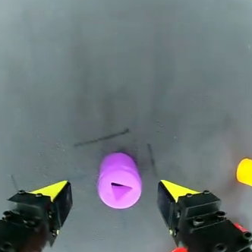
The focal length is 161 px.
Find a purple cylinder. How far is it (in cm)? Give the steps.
Position in the image: (118, 179)
Opposite edges: (97, 180), (141, 180)
Span in the image = 141 - 97 = 44 px
Actual span: about 2.9 cm
Depth = focal length * actual span / span in the image = 161 * 2.9 / 44 = 10.6 cm
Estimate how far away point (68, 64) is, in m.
0.151
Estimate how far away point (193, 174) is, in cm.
15.5
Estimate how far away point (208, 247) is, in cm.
4.7
